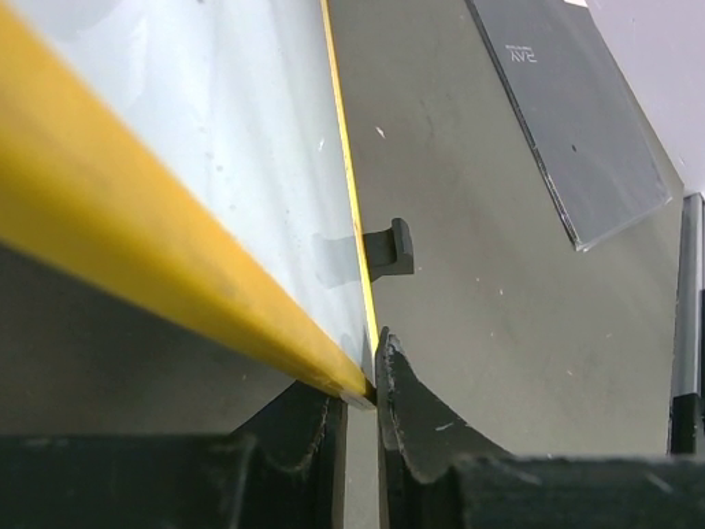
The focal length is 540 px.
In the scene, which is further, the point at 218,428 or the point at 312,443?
the point at 218,428

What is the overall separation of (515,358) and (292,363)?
21.5cm

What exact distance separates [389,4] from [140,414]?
261mm

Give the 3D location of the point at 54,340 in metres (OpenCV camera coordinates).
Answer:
(-0.075, 0.019, 0.133)

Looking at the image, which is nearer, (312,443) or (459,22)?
(312,443)

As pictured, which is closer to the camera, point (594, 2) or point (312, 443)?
point (312, 443)

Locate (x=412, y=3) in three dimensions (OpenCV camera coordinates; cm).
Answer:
(3.7, -15.8, 32.5)

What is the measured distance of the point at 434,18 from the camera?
33.9cm

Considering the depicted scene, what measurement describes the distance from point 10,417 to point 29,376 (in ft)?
0.03

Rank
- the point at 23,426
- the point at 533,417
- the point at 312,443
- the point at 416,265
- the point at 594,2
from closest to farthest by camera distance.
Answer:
the point at 312,443 < the point at 23,426 < the point at 416,265 < the point at 533,417 < the point at 594,2

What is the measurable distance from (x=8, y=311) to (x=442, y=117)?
0.24m

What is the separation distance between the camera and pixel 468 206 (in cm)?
29.2

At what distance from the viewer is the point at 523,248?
0.32 meters

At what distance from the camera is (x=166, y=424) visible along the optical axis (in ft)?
0.48

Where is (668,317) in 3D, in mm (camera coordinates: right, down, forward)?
(278, 46, 463)

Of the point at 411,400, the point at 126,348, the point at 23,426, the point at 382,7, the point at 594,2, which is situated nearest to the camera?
the point at 411,400

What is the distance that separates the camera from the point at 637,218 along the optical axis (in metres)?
0.46

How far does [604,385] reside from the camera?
334 mm

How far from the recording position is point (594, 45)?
0.52 metres

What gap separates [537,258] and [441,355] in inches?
4.99

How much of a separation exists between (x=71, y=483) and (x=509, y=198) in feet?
1.05

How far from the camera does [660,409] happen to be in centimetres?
38.5

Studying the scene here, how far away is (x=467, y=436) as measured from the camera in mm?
84
